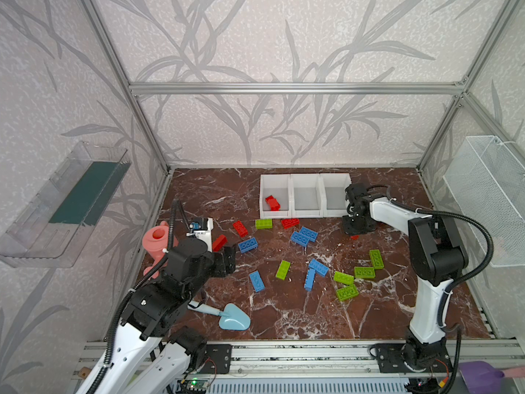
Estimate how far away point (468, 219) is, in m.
0.521
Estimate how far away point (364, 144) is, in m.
1.190
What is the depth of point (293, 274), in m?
0.909
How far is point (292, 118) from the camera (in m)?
1.089
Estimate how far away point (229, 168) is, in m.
1.229
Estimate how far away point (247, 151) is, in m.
1.213
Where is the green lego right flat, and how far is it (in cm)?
(360, 271), 89.6 cm
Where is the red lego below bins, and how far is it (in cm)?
(288, 223), 102.1 cm
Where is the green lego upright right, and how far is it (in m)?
(378, 263), 0.916 m
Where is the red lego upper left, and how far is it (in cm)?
(242, 231), 99.8 cm
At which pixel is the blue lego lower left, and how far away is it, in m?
(255, 278), 0.898 m
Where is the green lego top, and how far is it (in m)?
(261, 224), 1.017 m
